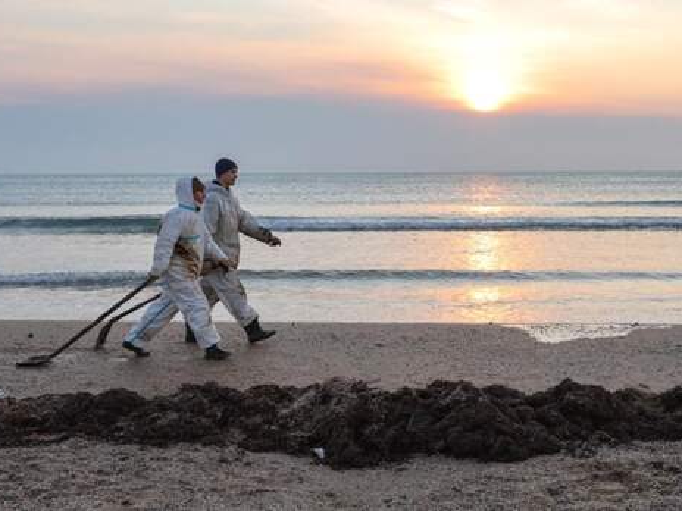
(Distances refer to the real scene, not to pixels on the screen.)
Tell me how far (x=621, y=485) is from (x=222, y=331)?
594cm

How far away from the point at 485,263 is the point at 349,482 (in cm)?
1330

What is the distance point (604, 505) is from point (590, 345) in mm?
4660

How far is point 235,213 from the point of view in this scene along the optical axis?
8.64 m

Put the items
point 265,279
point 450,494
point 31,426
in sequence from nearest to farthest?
point 450,494 → point 31,426 → point 265,279

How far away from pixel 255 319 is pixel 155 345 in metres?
1.08

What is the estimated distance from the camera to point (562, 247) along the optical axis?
21114 mm

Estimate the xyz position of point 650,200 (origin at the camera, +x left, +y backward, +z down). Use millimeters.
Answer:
(-16784, -45935, -2991)

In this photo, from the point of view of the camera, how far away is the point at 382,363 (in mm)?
7922

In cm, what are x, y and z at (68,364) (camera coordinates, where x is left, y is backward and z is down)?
(248, -787, 100)

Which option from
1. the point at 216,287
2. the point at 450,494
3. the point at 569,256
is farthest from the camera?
the point at 569,256

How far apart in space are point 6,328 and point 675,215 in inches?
1195

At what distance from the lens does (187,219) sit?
785cm

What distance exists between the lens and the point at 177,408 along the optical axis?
567cm

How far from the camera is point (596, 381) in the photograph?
7.10 meters

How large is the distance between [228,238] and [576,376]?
3646mm

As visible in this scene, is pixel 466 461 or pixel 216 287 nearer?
pixel 466 461

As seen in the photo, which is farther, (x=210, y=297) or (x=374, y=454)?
(x=210, y=297)

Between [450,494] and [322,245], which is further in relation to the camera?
[322,245]

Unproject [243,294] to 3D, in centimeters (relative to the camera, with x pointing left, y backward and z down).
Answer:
(98, -859, 39)

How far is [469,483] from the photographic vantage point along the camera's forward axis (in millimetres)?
4556

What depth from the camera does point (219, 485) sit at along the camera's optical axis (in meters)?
4.54

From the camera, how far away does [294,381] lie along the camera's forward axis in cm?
722
